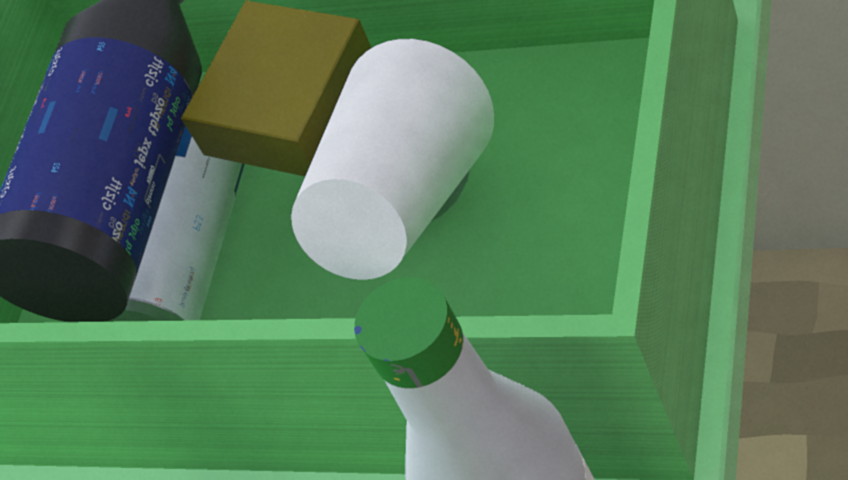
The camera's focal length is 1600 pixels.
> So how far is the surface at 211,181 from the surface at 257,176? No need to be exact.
5 cm
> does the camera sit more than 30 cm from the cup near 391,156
Yes
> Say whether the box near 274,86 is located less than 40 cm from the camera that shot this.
No
